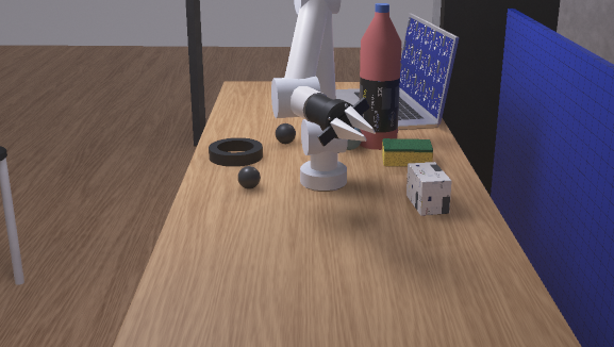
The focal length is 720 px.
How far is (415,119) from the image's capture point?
172.8cm

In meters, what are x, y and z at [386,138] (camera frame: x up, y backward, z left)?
(0.073, -1.511, -0.170)

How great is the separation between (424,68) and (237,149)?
0.558m

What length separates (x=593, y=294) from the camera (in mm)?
1457

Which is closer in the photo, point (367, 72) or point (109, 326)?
point (367, 72)

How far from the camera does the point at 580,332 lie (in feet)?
5.021

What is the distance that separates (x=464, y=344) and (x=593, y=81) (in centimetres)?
77.9

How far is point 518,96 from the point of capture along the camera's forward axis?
1.951 metres

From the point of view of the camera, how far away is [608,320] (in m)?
1.386

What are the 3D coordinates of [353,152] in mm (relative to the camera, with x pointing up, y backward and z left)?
(45, -1546, -102)

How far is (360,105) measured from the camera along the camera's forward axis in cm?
111.7

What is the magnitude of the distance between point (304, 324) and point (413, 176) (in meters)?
0.429

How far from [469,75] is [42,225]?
172.0cm

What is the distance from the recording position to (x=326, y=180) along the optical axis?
133.7cm

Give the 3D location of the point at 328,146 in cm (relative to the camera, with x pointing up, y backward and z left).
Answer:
(5.0, -132.6, -4.0)

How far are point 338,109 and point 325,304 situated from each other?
304 mm

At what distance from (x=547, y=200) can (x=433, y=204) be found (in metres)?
0.609

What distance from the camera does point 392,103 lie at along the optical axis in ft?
5.026

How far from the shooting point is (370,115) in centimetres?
153.9
